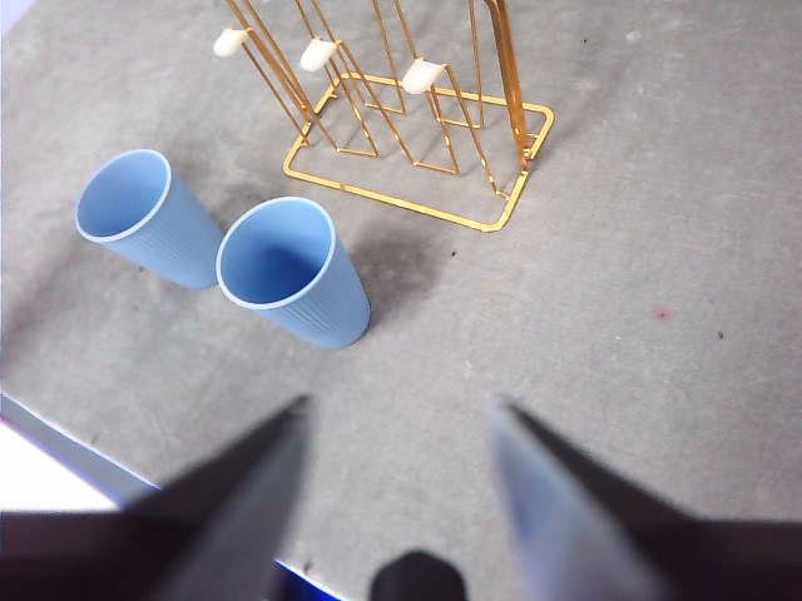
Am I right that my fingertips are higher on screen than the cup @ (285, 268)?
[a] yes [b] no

b

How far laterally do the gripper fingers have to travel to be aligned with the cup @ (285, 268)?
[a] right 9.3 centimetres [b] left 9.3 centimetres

b

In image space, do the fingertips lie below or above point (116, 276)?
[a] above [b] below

b

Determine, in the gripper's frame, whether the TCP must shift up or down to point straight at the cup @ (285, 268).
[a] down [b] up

a

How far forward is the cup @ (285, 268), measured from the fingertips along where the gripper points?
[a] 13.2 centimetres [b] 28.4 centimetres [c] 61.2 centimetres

b

